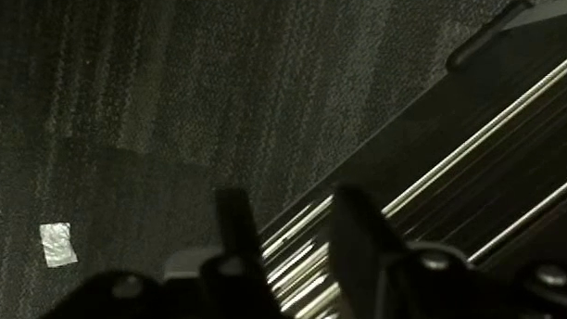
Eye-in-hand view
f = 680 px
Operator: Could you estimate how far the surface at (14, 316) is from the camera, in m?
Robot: approx. 1.022 m
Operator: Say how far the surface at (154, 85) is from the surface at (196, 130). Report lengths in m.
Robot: approx. 0.090 m
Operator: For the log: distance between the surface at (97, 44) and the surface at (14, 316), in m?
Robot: approx. 0.444 m
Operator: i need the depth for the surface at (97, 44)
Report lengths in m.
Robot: approx. 0.994 m
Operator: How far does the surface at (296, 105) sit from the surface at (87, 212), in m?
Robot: approx. 0.352 m
